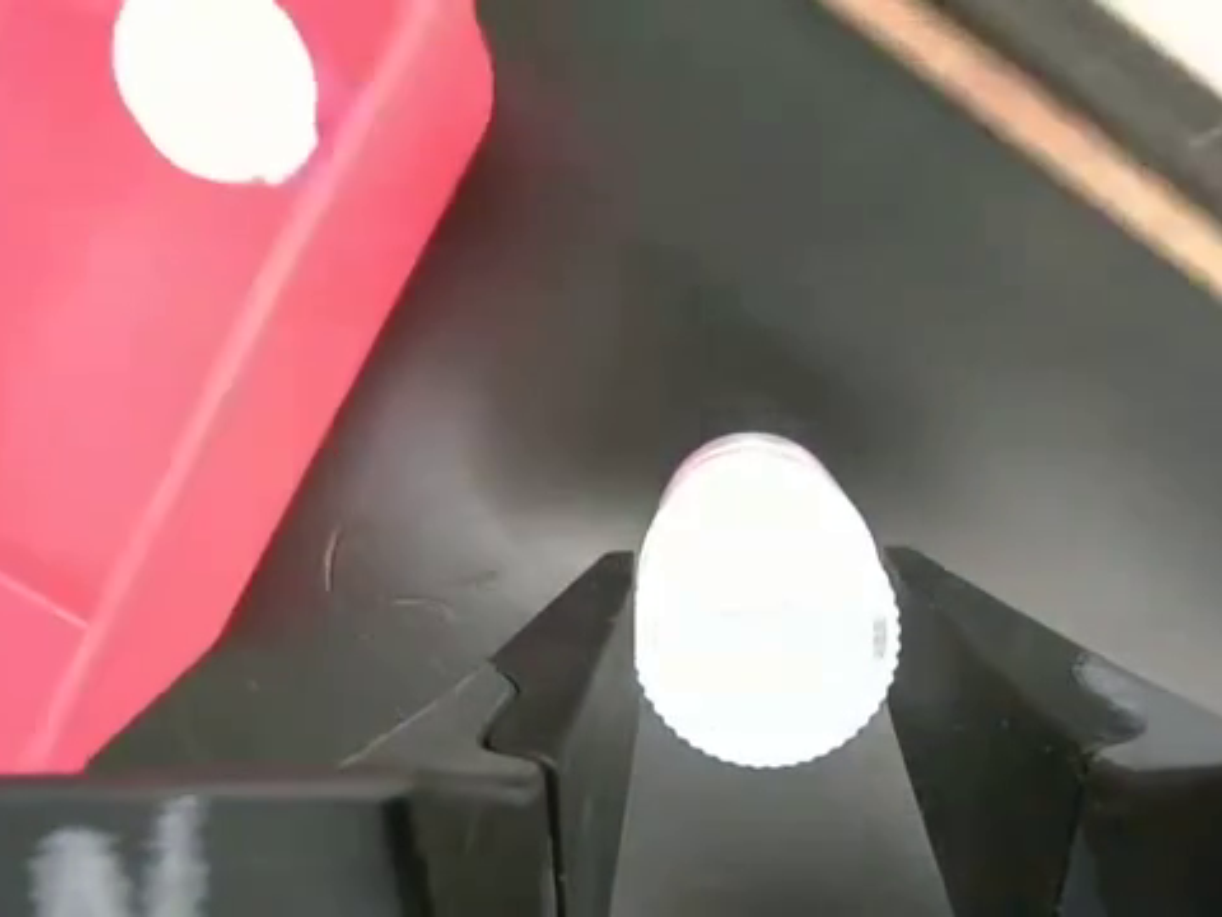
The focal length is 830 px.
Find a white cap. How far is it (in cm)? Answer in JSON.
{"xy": [765, 607], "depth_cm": 9.1}
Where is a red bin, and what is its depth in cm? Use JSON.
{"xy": [136, 301], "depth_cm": 19.3}
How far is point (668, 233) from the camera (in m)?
0.19
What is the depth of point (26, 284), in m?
0.19
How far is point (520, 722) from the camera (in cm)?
6.4
